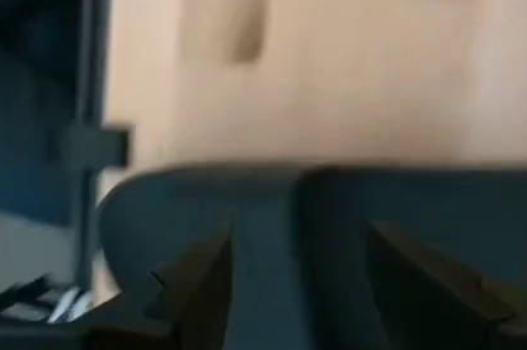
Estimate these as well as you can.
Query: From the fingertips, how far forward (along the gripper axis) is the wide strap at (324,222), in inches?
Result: 2.0
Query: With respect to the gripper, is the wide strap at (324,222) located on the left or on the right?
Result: right
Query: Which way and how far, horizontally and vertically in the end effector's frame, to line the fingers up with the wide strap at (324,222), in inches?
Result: right 0.6 / down 0.9
